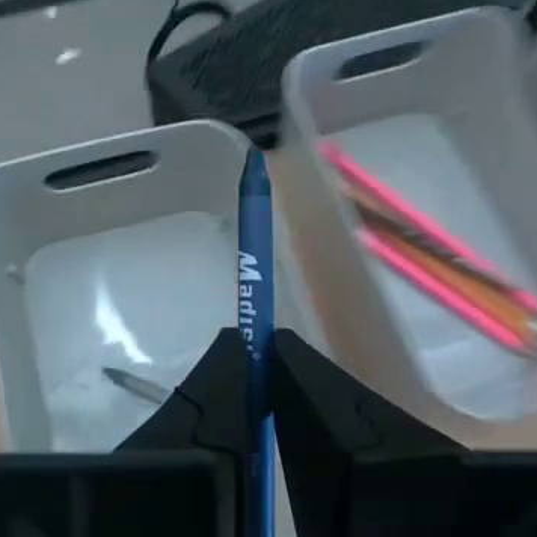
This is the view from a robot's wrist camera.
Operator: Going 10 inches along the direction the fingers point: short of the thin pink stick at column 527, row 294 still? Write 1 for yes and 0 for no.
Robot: 0
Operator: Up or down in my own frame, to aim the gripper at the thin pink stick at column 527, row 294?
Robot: Down
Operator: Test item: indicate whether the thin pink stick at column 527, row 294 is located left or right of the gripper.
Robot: Right
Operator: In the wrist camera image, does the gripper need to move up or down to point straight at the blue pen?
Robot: Up
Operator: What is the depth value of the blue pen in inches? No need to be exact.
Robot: About 4 inches
